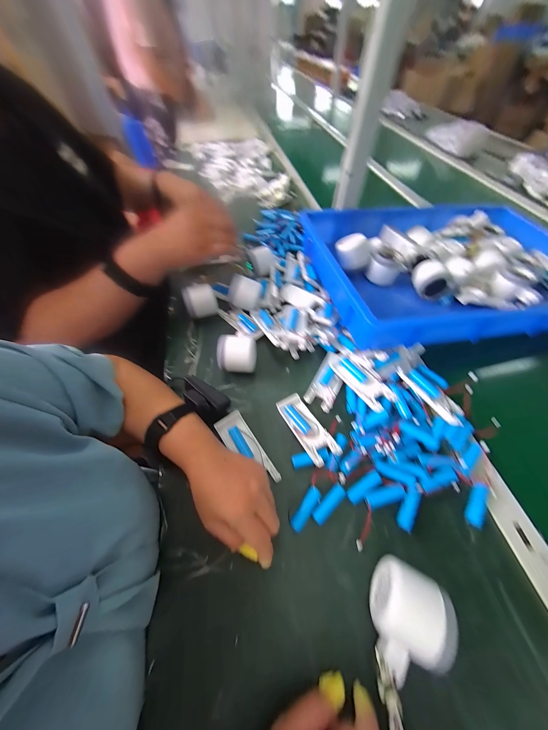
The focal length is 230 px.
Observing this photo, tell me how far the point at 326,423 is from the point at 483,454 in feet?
0.691

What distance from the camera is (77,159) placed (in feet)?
1.744

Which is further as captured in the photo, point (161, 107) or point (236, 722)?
point (161, 107)

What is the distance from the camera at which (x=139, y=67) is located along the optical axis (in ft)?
3.523

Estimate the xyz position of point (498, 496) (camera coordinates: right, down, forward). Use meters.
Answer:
(0.281, 0.165, 0.291)

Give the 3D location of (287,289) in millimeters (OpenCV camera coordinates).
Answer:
(28, -158, 487)

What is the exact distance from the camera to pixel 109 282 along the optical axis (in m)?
0.381

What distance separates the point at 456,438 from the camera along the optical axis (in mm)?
325

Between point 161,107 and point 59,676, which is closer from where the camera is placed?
point 59,676

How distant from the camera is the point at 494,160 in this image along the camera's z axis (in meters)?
0.904

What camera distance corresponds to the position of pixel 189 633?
23.2 centimetres

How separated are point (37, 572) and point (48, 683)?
2.97 inches

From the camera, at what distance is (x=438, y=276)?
1.388ft

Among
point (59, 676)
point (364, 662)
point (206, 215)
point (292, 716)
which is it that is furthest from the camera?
point (206, 215)

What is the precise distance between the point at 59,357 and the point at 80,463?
0.124m

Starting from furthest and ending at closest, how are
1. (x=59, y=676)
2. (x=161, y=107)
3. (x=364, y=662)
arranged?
(x=161, y=107) > (x=364, y=662) > (x=59, y=676)

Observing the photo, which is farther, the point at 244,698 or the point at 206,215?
the point at 206,215

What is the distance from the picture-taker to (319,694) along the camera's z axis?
205 mm

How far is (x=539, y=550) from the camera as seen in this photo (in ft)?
0.881

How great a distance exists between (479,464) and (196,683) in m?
0.390

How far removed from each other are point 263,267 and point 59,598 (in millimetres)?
531

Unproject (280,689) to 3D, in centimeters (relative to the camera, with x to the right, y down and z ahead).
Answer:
(0.6, 29.6, 21.2)

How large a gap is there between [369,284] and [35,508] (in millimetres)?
570
